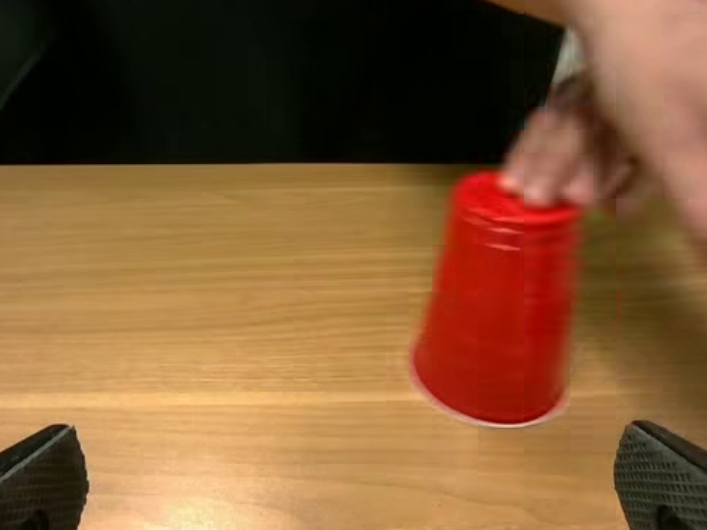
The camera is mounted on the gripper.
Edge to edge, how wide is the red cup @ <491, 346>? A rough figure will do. Around 7 centimeters.
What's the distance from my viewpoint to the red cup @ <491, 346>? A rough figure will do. Around 28 centimeters.
